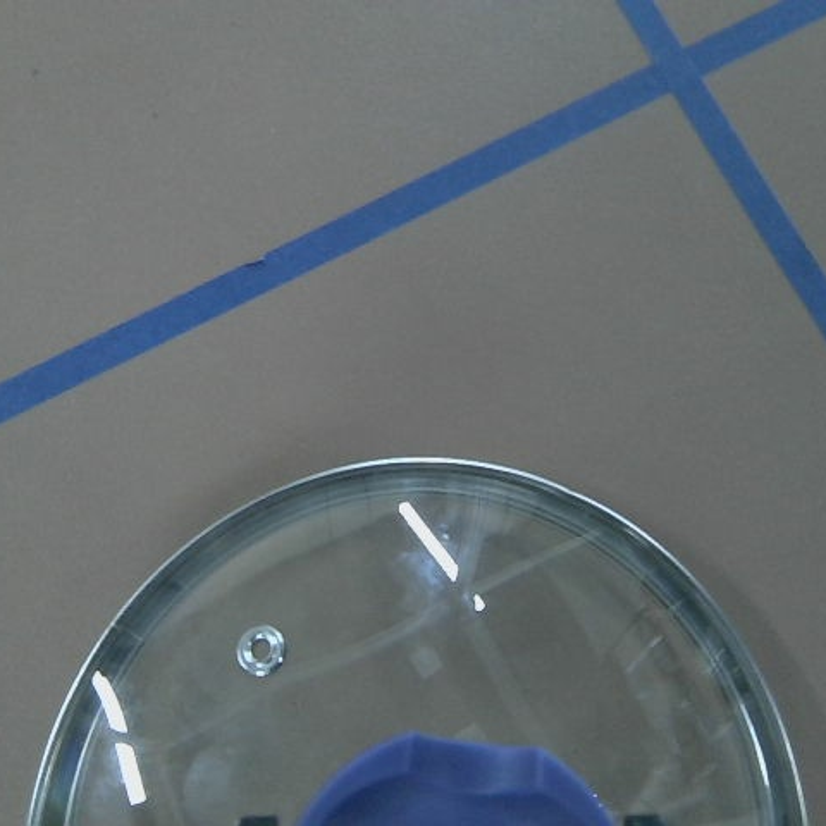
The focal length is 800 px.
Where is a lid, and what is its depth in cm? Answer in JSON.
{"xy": [517, 661], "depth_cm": 20.6}
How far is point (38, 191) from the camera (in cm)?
22.4
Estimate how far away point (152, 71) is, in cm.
23.0
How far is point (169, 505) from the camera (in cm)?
21.3
